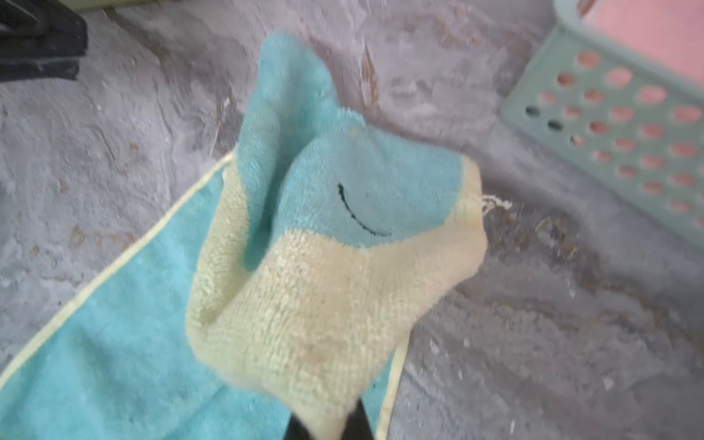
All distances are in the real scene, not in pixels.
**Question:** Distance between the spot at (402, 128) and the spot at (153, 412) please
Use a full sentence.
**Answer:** The spot at (402, 128) and the spot at (153, 412) sit about 237mm from each other.

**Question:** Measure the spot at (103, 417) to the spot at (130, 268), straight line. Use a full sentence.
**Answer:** Measured point to point, the spot at (103, 417) and the spot at (130, 268) are 86mm apart.

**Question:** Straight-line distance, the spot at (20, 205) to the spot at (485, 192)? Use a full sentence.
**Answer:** The real-world distance between the spot at (20, 205) and the spot at (485, 192) is approximately 347mm.

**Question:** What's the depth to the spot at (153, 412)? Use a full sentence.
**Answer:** The camera is separated from the spot at (153, 412) by 174mm.

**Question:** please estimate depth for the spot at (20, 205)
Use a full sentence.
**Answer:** The camera depth at the spot at (20, 205) is 203mm.

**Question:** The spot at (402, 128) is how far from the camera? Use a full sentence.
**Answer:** The estimated depth of the spot at (402, 128) from the camera is 211mm.

